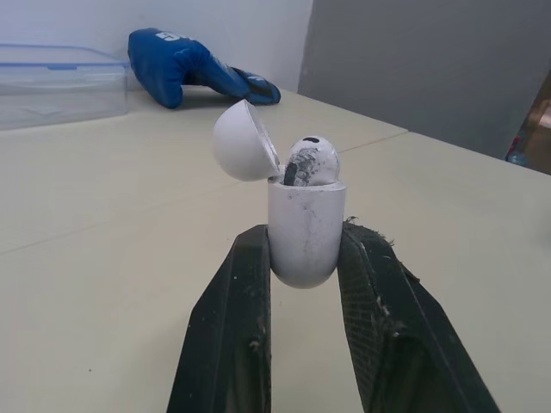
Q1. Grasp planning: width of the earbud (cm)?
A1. 1.2 cm.

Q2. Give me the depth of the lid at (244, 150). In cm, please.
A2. 8.0 cm.

